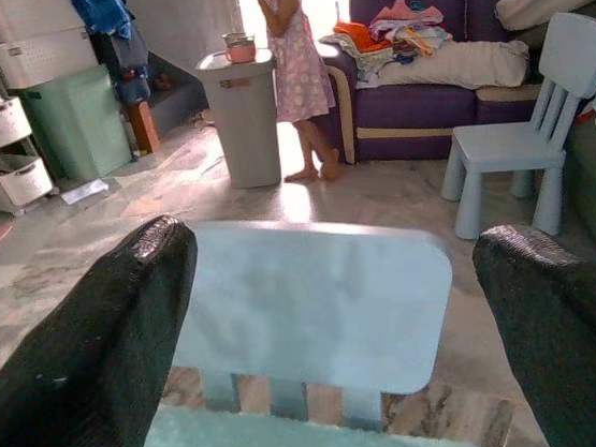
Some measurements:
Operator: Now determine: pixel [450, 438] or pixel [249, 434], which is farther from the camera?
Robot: pixel [450, 438]
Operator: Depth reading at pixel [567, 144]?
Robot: 1.371 m
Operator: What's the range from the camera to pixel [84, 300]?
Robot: 0.069 m
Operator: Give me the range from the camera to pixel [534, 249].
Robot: 0.085 m
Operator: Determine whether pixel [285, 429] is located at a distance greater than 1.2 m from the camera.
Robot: no
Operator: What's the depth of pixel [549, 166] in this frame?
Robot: 1.356 m
